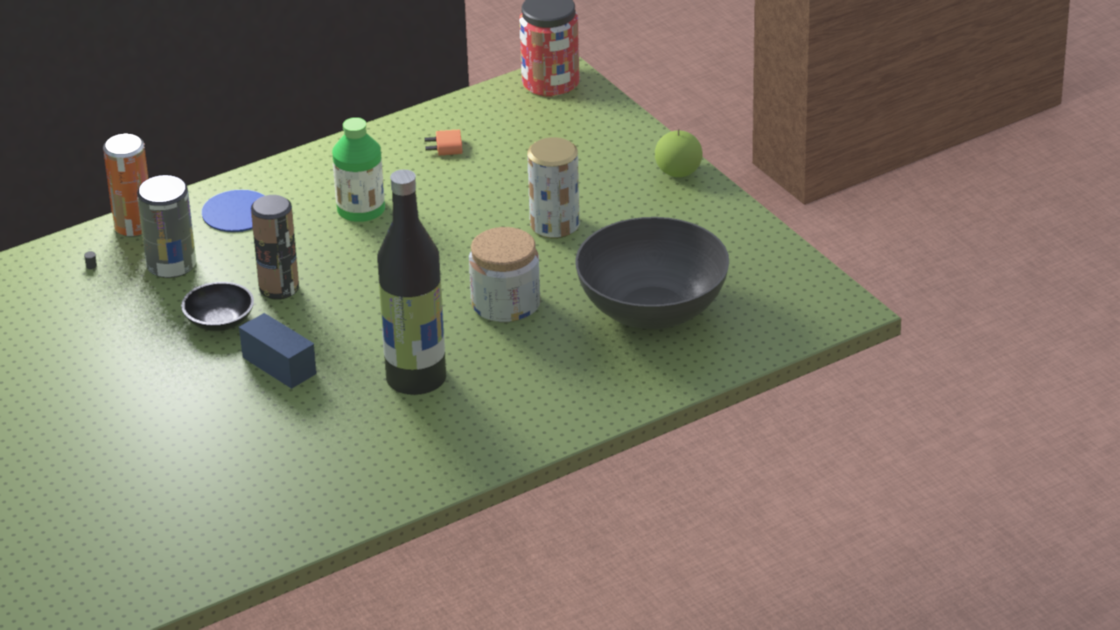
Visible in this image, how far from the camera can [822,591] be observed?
4.80 m

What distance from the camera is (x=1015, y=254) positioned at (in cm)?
550.6

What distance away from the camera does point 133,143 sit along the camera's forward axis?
409.4cm

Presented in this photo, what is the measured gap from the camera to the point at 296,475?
3.74 meters

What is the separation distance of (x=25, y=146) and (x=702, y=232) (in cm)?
106.8

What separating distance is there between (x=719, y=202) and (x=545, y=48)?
0.36 metres

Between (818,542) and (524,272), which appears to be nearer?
(524,272)

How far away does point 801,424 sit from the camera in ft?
16.84

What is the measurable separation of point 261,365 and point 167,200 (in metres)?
0.27

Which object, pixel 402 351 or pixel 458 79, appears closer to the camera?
pixel 402 351

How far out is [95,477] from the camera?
3751 mm

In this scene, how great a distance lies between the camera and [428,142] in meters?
4.32

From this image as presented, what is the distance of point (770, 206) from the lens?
5.64m

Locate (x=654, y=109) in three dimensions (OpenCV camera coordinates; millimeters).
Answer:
(178, -389, 5912)

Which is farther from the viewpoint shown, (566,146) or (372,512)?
(566,146)

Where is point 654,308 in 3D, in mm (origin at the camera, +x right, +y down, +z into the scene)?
(117, -8, 3880)

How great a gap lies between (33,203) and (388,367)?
2.956ft
